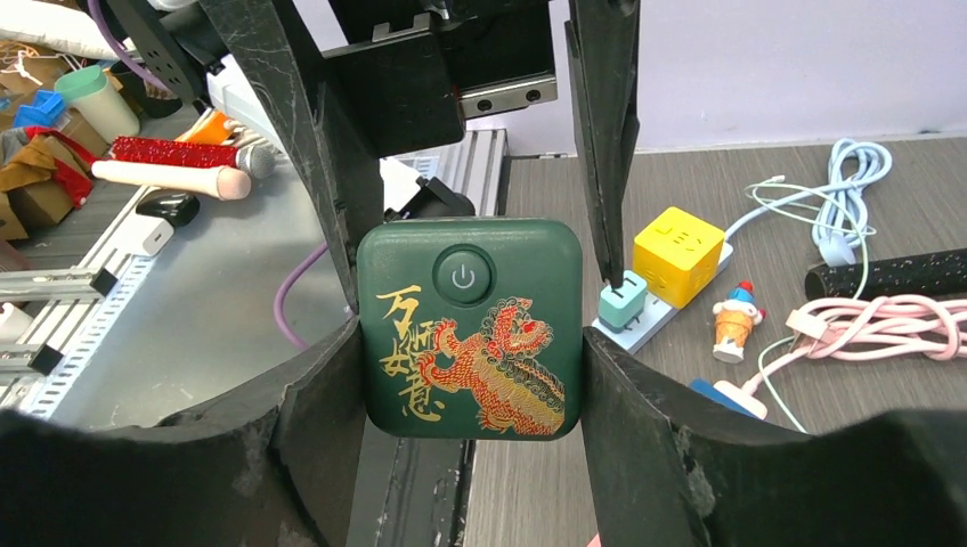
From the tips of the fingers, how far forward along the approach axis is the blue cube socket near column 623, row 302? Measure in cm.
17.4 centimetres.
right shift needed to reach the blue cube socket near column 623, row 302? Write 1 for yes and 0 for no.
1
